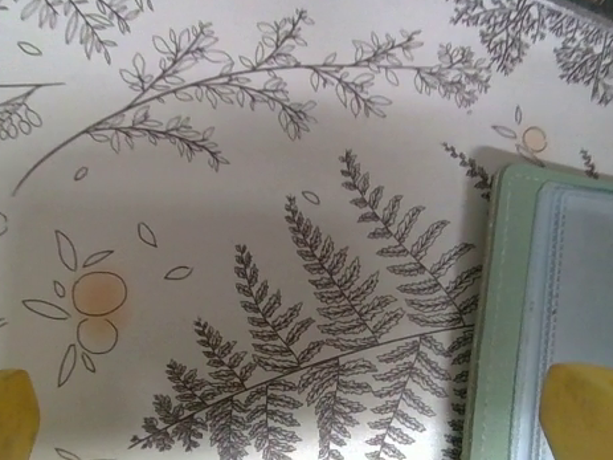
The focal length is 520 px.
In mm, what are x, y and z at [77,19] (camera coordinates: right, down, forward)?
(-58, -53, 125)

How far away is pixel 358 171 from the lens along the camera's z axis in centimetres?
13.9

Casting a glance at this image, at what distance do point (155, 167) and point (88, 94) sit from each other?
25mm

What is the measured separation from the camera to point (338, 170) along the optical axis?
0.138m

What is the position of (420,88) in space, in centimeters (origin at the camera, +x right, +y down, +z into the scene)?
(3.2, -4.0, 14.3)

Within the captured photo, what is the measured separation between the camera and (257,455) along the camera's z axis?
0.131 m

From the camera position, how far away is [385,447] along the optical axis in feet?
0.454

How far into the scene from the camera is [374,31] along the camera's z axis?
141 millimetres

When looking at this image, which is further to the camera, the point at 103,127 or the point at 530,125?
the point at 530,125

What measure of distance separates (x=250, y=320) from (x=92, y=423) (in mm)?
45

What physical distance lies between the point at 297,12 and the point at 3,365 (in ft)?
0.379

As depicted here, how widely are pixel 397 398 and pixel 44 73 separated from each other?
0.403 feet

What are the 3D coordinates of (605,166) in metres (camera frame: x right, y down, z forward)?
(0.088, -0.019, 0.154)

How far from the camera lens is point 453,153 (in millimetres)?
145

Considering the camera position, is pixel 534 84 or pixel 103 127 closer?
pixel 103 127

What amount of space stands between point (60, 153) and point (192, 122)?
3.3 centimetres

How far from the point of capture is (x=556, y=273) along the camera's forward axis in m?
0.142

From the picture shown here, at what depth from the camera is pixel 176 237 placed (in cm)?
12.9

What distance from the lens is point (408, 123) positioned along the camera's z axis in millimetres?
142

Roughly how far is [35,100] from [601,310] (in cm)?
15.8
